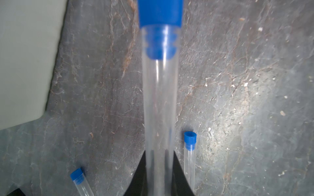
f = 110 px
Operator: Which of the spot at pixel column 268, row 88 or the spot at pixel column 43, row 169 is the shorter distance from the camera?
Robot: the spot at pixel column 268, row 88
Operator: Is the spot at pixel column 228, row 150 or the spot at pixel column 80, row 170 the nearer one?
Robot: the spot at pixel column 228, row 150
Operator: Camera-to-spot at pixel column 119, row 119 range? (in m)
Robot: approx. 0.173 metres
